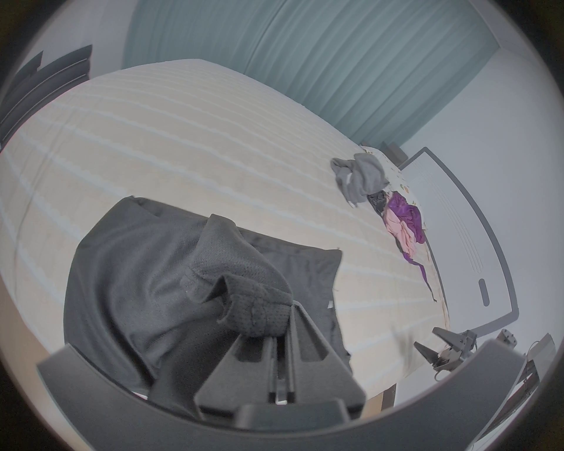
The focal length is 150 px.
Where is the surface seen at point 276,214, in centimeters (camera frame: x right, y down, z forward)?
(-0.9, -2.1, 26.5)

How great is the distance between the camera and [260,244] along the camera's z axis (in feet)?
0.678

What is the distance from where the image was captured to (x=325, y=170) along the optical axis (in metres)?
0.464

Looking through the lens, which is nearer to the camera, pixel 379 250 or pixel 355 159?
pixel 379 250

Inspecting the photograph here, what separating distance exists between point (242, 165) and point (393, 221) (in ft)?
1.840

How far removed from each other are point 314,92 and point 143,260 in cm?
161.1

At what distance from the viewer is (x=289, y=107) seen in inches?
28.28

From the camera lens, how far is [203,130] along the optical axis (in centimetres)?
27.9

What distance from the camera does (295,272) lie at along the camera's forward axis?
0.211m

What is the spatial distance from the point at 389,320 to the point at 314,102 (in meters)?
1.610

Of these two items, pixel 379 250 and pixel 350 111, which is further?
pixel 350 111

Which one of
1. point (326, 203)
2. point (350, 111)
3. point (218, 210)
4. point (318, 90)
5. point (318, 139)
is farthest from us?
point (350, 111)

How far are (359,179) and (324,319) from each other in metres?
0.393

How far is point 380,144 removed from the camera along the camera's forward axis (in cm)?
138.8

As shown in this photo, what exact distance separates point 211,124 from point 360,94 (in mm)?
1467

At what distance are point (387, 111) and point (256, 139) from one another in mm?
1572

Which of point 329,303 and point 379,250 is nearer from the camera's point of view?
point 329,303

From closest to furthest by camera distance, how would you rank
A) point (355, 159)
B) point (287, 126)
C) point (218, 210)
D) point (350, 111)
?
point (218, 210) < point (355, 159) < point (287, 126) < point (350, 111)

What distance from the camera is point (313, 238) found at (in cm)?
28.1

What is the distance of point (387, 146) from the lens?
132.6 centimetres

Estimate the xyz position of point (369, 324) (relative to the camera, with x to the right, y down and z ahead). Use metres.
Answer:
(0.177, 0.198, 0.246)

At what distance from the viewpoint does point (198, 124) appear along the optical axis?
281 mm

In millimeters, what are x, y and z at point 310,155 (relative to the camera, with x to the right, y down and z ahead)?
(93, -228, 464)
